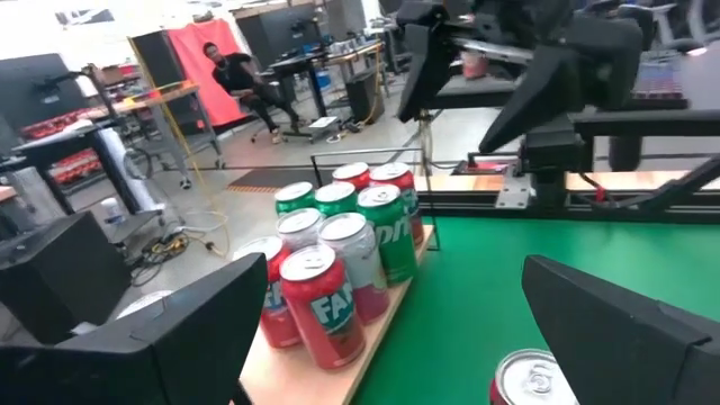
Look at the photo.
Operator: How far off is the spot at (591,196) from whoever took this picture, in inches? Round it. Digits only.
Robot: 24
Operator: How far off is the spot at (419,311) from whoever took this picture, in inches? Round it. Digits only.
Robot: 19
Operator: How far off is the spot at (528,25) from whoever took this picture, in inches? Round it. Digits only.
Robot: 10
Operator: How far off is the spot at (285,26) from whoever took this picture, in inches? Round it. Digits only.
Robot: 156
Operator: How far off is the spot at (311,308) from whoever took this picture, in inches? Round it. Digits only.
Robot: 13
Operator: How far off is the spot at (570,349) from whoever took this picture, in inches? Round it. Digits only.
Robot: 3
